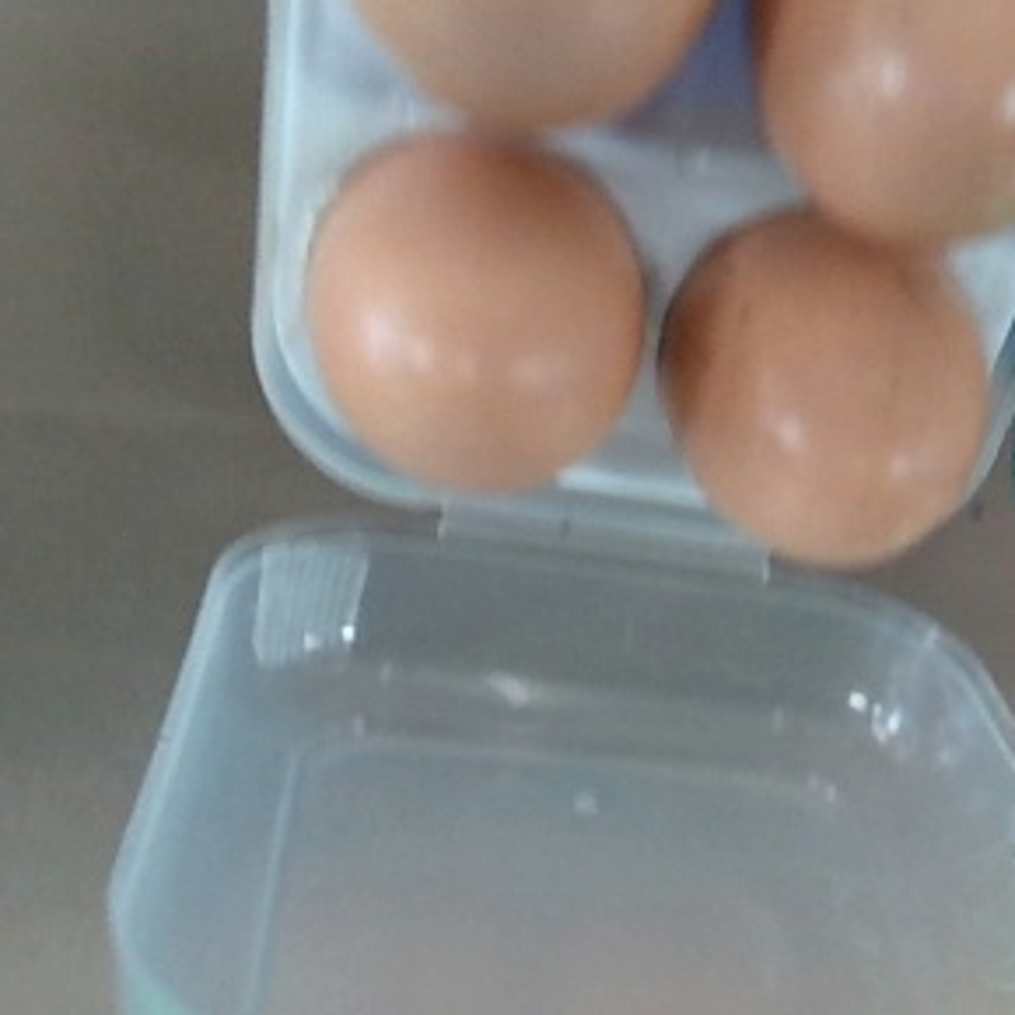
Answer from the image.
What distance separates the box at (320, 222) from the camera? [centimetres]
16.5
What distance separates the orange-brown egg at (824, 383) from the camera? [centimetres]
17.0
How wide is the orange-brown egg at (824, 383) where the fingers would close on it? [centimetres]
4.0
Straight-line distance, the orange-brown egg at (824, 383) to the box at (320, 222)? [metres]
0.065
